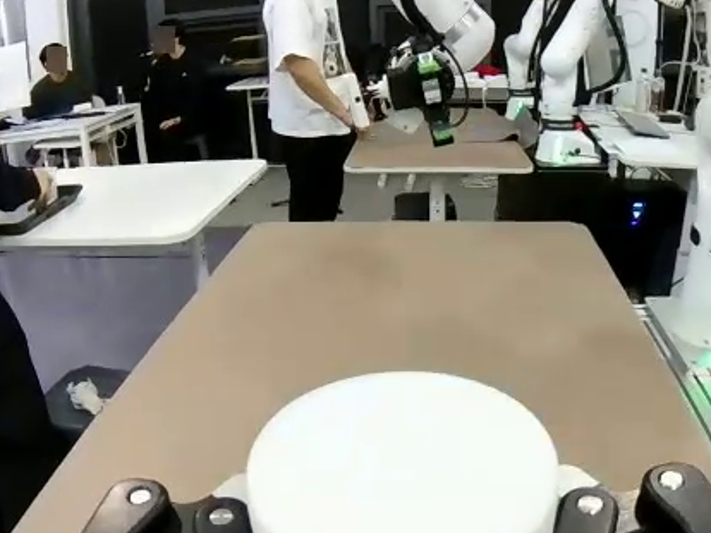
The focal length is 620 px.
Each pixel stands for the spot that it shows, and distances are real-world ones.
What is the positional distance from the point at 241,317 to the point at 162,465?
0.284m

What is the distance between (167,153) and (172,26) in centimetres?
93.0

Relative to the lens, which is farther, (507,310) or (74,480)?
(507,310)

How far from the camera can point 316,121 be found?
2.224m

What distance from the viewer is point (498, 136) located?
223.0 centimetres

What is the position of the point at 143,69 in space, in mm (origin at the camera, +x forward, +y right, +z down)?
(4540, -1685, -1531)

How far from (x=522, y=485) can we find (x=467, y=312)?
0.679 m

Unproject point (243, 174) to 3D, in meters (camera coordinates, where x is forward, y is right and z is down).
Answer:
(1.475, -0.273, -0.220)

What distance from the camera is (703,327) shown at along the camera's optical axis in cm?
85.4

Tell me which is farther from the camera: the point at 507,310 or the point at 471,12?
the point at 471,12

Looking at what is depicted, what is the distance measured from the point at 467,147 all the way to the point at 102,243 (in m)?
1.374

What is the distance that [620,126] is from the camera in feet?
7.539

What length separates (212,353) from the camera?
700 mm

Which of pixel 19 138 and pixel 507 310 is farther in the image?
pixel 19 138

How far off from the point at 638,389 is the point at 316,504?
573 millimetres

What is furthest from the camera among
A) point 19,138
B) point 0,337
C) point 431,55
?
point 19,138

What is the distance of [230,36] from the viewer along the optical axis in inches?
174.41

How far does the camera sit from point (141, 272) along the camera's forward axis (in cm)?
317.1

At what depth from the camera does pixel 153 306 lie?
2.782 meters

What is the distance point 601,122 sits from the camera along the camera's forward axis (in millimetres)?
2351

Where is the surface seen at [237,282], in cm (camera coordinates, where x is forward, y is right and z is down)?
(88.3, -16.9, 2.3)

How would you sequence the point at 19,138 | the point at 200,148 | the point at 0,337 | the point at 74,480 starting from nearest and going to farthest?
the point at 74,480, the point at 0,337, the point at 19,138, the point at 200,148

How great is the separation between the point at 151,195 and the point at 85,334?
1484mm
